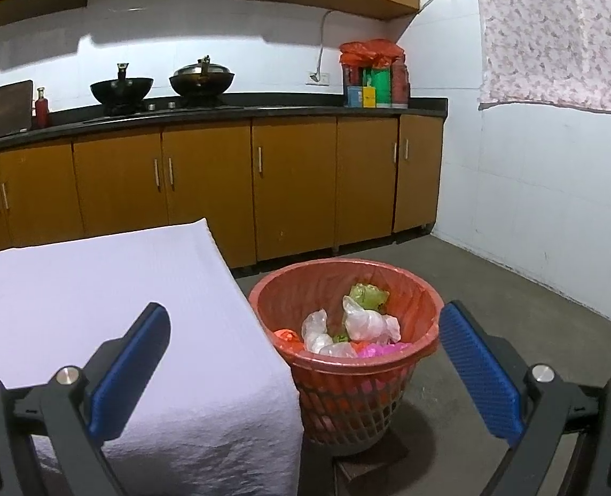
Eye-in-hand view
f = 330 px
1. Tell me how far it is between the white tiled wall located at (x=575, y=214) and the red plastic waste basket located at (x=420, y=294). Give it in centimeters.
121.9 centimeters.
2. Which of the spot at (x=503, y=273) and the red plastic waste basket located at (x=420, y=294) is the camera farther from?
The spot at (x=503, y=273).
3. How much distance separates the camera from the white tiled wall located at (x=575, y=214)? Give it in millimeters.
1100 millimeters.
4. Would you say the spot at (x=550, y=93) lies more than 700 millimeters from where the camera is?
Yes.
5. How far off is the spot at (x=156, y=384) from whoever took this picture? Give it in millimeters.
292 millimeters.
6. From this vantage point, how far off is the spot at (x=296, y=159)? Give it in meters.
1.414 meters.
